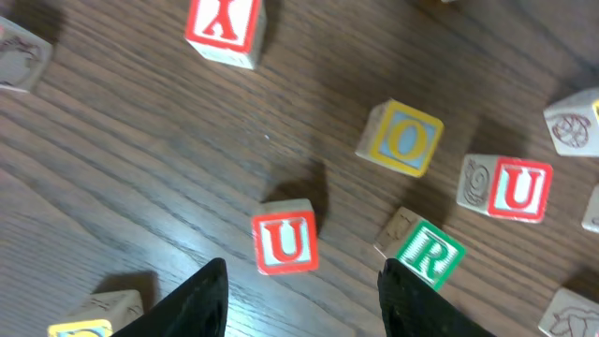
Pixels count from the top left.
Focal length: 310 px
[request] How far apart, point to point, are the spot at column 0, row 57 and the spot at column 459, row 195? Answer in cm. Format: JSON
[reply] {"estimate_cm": 24.5}
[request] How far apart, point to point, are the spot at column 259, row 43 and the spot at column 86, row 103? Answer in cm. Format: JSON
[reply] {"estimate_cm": 10.3}
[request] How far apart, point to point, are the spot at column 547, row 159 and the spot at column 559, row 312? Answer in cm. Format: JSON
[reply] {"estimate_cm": 9.2}
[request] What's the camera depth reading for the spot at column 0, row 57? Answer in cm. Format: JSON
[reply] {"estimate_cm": 14.1}
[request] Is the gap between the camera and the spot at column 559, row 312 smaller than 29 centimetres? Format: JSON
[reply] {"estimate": true}
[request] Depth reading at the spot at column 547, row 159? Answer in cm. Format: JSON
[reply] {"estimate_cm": 17.9}
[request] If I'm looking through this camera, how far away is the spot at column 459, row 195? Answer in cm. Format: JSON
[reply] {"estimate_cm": 17.6}
